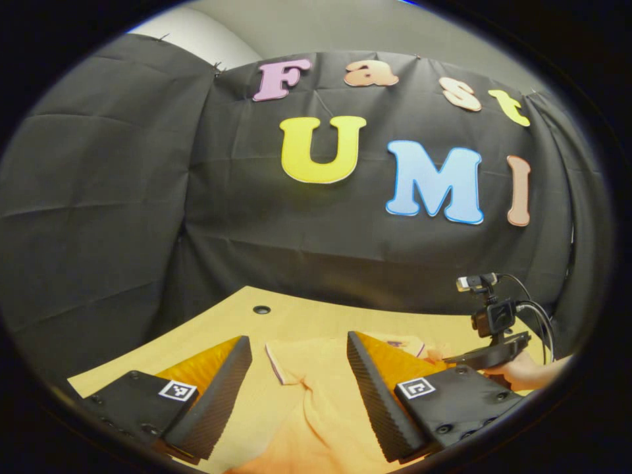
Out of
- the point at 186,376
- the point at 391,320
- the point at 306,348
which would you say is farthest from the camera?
the point at 391,320

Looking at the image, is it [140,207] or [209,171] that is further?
[209,171]

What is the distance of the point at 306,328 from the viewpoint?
0.559 meters

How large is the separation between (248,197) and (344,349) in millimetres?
762

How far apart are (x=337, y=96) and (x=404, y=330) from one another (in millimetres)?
1102

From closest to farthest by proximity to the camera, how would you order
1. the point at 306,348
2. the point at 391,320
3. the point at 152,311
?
the point at 306,348 < the point at 391,320 < the point at 152,311

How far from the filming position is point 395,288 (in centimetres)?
71.9

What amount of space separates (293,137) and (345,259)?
62.3 centimetres

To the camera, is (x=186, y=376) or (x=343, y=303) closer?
(x=186, y=376)

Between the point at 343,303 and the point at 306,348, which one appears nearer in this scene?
the point at 306,348

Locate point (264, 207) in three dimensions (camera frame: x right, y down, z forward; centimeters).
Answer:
(-21.5, -14.4, 85.6)

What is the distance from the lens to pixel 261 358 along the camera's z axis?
15.83 inches

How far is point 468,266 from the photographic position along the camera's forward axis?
63.5 cm

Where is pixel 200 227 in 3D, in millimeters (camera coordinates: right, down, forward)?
(-582, -59, 951)

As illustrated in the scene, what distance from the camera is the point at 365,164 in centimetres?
74.7

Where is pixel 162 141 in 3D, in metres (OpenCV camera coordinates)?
(-0.734, -0.547, 0.727)

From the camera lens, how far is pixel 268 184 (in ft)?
2.787

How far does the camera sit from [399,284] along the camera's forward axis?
714mm

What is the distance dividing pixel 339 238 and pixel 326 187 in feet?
0.745

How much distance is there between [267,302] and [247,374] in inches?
14.72

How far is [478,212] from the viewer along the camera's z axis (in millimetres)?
634

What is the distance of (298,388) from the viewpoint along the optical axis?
12.41 inches

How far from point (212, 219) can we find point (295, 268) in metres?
0.491
